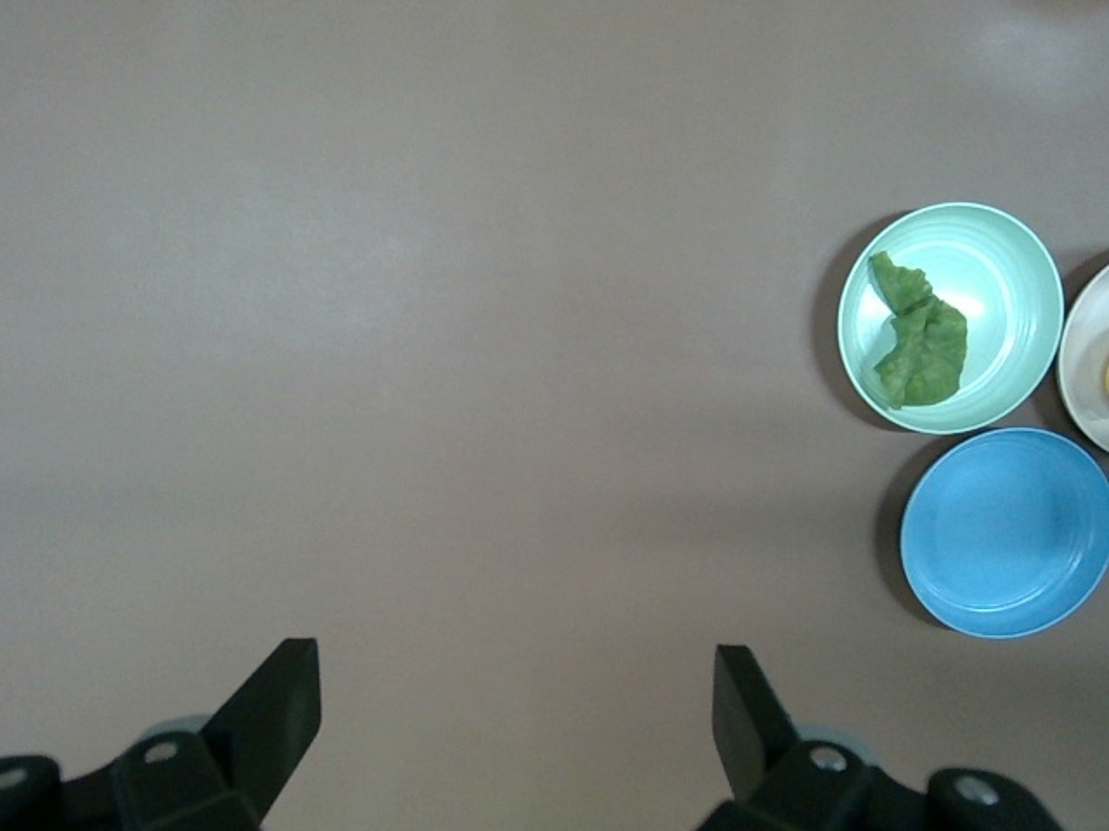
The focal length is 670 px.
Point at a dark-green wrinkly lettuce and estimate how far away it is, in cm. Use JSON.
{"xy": [922, 367], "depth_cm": 58.2}
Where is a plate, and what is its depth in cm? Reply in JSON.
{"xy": [1007, 518], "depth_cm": 61.8}
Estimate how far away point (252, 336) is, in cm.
58.6
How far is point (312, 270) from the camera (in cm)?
58.0
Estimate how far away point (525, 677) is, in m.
0.63
